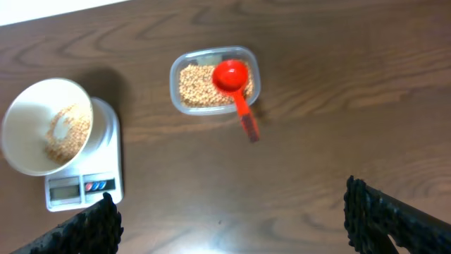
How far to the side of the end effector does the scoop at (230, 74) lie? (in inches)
Right: 0.4 inches
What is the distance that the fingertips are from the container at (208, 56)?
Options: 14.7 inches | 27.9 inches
14.7 inches
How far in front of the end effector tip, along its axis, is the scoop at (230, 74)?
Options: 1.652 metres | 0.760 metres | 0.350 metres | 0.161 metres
0.350 metres
